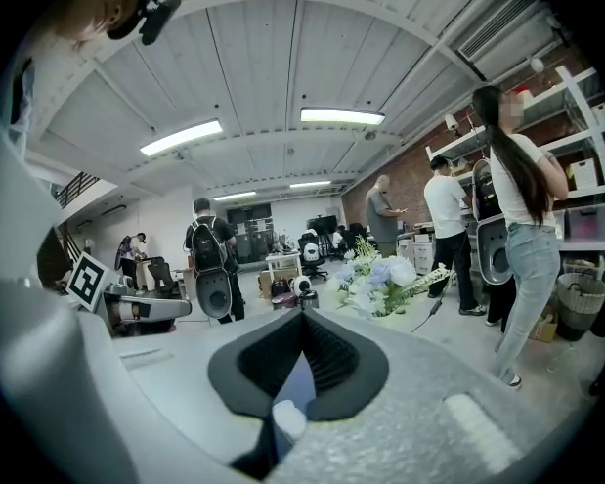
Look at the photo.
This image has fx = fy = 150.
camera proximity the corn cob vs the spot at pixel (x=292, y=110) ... not in frame
